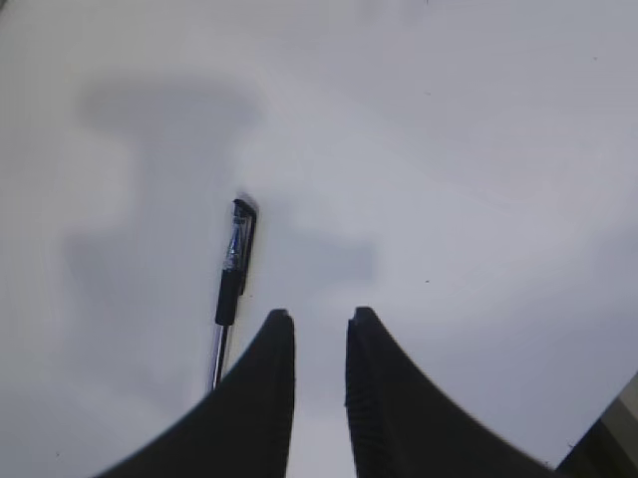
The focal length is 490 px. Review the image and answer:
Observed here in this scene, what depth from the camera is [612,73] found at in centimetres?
22.7

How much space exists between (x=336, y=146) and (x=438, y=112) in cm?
5.3

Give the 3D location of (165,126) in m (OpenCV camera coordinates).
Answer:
(-0.084, -0.051, 0.267)

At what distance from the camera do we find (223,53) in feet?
0.840

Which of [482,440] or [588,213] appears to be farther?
[588,213]

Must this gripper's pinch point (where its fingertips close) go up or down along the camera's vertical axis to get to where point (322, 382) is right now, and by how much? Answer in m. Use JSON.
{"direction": "down", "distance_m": 0.064}

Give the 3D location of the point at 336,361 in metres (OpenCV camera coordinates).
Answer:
(0.009, 0.078, 0.268)

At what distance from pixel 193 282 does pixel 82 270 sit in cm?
6.8

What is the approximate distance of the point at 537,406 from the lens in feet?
0.834

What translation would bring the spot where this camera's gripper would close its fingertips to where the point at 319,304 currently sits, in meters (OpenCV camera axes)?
(0.000, 0.020, 0.144)

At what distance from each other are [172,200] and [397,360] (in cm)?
20.8

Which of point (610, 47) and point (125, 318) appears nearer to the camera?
point (610, 47)

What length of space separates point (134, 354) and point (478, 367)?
0.636 ft

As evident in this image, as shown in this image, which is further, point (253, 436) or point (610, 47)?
point (610, 47)

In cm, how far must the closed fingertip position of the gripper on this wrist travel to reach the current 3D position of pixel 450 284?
14.8

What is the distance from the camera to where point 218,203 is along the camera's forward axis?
0.877 ft

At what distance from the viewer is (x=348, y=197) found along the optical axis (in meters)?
0.255

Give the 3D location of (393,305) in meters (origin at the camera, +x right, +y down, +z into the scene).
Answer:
(0.038, 0.045, 0.259)

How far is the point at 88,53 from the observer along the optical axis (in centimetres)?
26.8

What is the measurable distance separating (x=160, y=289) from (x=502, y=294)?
0.186m

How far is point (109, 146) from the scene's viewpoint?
0.897ft

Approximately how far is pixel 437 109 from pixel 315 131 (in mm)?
62

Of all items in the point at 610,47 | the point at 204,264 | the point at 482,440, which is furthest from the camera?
the point at 204,264

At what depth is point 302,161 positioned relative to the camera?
0.257 metres

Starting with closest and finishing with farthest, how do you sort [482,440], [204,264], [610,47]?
1. [482,440]
2. [610,47]
3. [204,264]

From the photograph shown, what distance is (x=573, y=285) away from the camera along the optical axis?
243 mm

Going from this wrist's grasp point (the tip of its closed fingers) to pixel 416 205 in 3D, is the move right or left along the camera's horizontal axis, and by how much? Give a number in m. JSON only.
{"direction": "right", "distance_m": 0.050}
